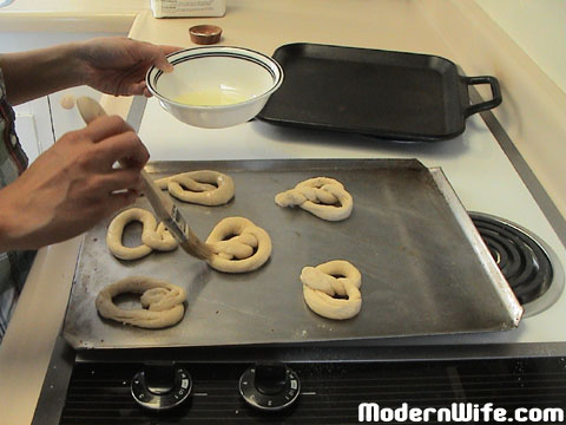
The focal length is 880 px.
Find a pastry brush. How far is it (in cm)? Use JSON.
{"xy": [156, 195], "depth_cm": 90.2}
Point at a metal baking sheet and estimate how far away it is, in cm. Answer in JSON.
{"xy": [269, 298], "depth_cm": 91.2}
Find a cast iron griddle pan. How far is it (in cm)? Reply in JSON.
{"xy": [374, 93], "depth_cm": 125.3}
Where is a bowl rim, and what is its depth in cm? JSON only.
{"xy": [219, 50], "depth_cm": 112.6}
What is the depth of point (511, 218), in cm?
103.8
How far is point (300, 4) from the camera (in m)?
1.652
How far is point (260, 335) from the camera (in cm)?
86.3
